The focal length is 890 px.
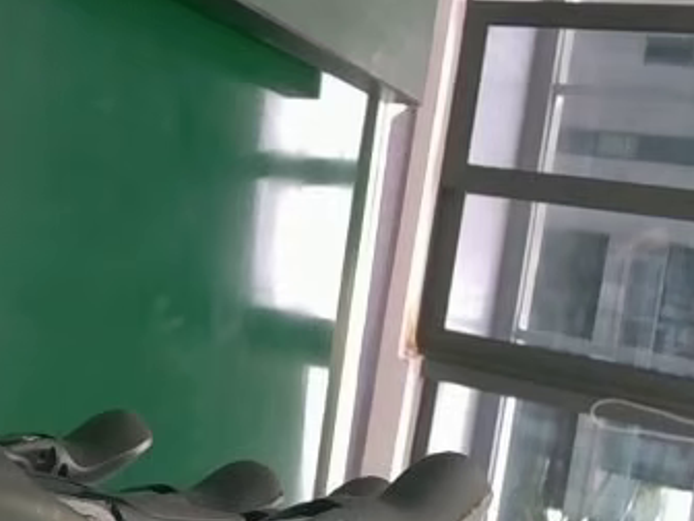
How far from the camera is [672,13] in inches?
107.33

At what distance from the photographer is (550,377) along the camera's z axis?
110.54 inches

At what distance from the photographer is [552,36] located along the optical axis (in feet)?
9.418

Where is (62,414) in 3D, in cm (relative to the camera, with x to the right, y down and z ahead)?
(-16.2, 8.8, 49.2)

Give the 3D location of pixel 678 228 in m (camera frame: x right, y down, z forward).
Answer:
(0.954, -0.093, 2.703)

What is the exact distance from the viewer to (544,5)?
112.91 inches

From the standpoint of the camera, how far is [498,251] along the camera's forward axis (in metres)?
2.904

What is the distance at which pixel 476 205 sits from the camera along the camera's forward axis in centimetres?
293.6

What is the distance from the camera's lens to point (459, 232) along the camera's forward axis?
295.2 centimetres

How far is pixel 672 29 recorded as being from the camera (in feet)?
8.981

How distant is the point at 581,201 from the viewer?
2.801m

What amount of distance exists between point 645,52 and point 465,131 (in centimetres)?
57.4

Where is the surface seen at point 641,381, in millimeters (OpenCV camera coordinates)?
(849, 353, 2700)
